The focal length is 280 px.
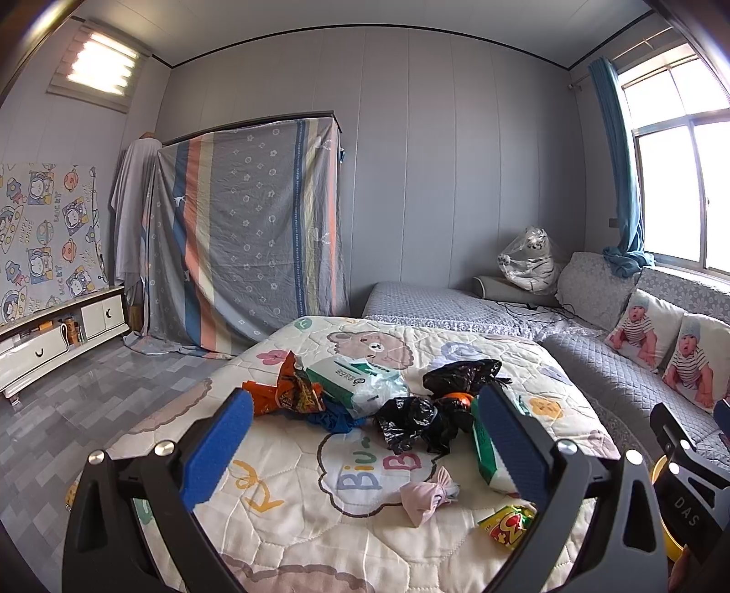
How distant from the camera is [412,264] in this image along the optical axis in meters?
2.175

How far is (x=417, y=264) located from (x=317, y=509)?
6.812 ft

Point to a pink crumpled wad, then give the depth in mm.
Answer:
[426,495], 212 mm

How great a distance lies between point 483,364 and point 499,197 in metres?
2.069

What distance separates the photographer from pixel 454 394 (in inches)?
14.77

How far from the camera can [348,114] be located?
1.875 m

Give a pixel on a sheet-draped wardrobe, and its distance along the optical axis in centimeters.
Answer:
[246,228], 165.1 centimeters

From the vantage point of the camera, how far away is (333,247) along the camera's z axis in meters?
1.716

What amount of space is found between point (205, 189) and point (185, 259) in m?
0.516

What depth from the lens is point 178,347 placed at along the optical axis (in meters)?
1.776

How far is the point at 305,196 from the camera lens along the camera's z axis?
1586 mm

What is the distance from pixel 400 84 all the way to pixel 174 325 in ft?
8.836

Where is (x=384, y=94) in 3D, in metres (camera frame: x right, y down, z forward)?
(0.156, -1.789, 1.809)

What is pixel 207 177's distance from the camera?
1.569 metres

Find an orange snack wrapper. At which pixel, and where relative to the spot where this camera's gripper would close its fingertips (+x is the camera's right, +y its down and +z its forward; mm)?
[283, 392], offset (-115, 80, 236)

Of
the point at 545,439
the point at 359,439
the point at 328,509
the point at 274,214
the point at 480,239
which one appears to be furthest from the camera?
the point at 480,239

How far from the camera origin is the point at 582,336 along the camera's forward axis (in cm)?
113.3

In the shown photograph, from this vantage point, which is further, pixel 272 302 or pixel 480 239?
pixel 480 239

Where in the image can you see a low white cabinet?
(54, 338)

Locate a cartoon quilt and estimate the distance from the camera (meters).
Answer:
(292, 502), 0.229 meters

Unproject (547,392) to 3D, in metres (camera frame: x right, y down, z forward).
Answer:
(0.334, 0.152, 0.423)

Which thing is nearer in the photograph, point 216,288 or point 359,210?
point 216,288

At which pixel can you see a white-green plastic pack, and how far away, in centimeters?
(356,379), 35.8 centimeters
